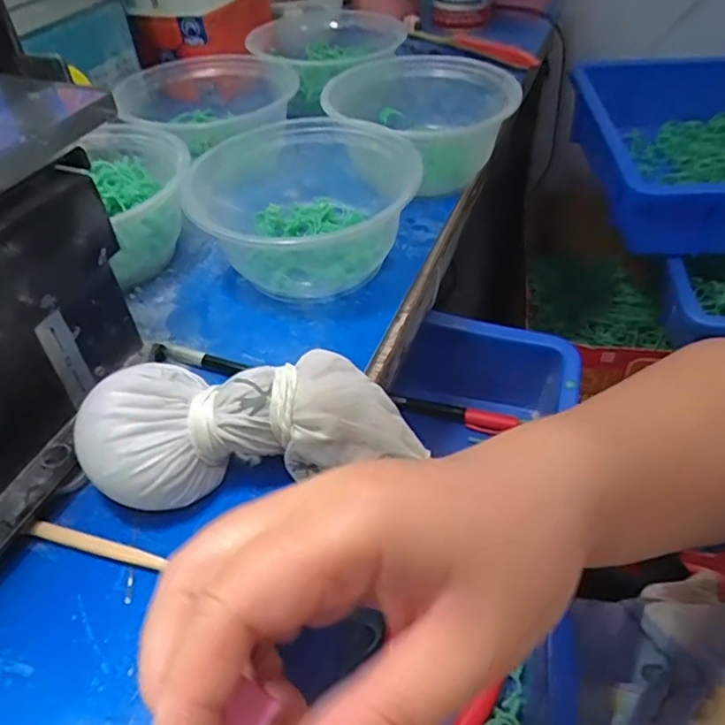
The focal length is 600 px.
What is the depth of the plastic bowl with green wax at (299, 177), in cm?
37.7
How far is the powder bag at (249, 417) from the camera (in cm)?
26.0
